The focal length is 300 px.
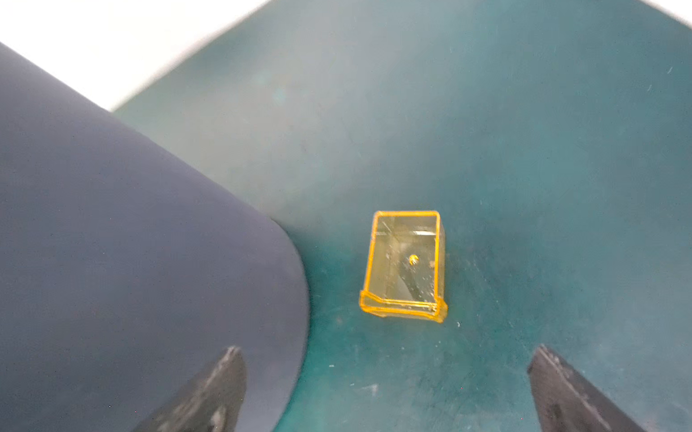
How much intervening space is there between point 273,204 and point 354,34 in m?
0.19

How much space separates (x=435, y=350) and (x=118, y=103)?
1.712 feet

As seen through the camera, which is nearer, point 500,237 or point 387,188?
point 500,237

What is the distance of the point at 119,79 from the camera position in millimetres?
444

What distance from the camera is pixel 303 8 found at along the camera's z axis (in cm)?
37.4

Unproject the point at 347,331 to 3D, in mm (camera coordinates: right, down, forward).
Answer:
(3, 75, 221)

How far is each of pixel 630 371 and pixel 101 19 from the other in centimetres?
58.1

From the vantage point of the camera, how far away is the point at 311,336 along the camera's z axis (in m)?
0.23

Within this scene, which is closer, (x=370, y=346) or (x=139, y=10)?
(x=370, y=346)

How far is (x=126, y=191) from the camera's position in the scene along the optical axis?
12.8 cm

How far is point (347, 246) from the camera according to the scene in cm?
24.2

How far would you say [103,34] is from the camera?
398mm

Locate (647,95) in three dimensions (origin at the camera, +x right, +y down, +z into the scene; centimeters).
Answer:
(21.3, -7.9, 18.3)

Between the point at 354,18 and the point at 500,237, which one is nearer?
the point at 500,237

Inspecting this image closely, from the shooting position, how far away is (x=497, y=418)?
0.552 ft

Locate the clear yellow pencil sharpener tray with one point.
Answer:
[403,266]

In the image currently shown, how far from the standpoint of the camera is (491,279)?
19.1 cm

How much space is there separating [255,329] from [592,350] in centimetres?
18.9
